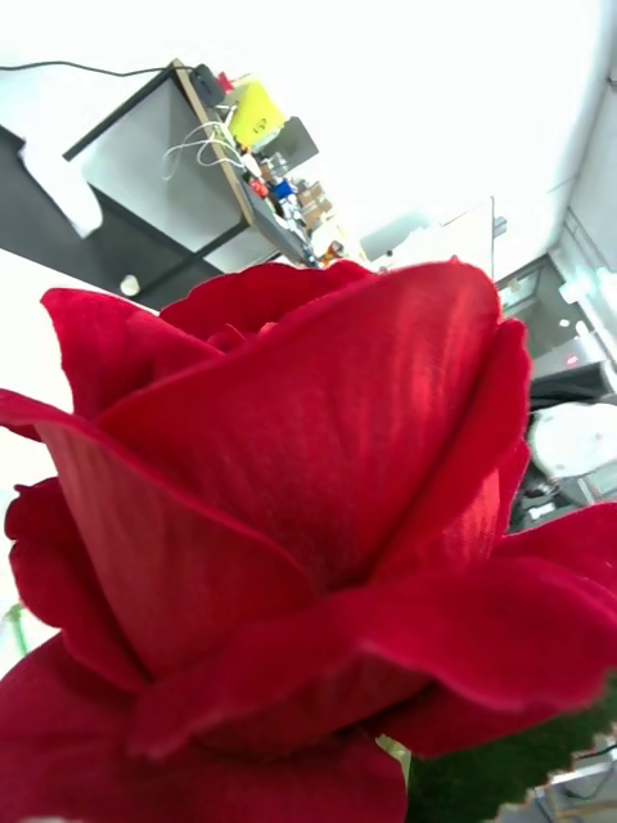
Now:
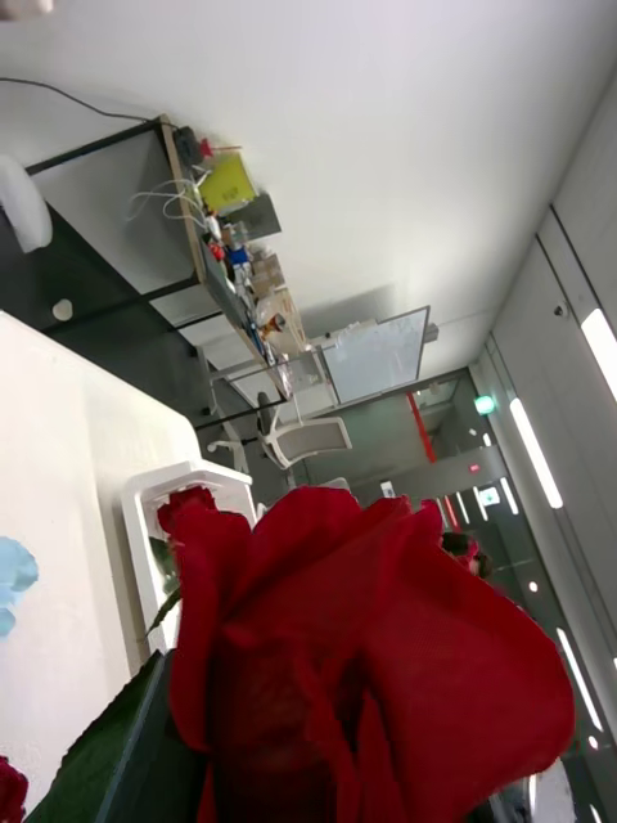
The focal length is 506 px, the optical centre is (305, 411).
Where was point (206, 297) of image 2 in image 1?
[260, 239]
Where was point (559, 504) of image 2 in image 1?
out of view
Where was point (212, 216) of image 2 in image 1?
[247, 154]
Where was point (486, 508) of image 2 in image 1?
hidden
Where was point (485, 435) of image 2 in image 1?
[578, 323]
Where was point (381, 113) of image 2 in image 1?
out of view
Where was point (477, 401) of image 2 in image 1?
[564, 289]
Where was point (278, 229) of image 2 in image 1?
[315, 151]
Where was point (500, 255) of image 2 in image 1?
[567, 116]
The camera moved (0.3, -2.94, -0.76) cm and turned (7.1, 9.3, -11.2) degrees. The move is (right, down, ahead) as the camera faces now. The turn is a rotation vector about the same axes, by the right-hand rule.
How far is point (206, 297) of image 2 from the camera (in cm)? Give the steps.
In image 1: (260, 239)
Lens distortion: small
Without the rotation = (260, 239) rotated by (-7.1, -9.3, 11.2) degrees = (207, 290)
Shift in y = 290 - 297 = -7 px, too small to triangulate
Depth by eye ≈ 329.4 cm
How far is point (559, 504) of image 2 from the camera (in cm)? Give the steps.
In image 1: out of view, so can't triangulate
Depth by eye ≈ 483.3 cm
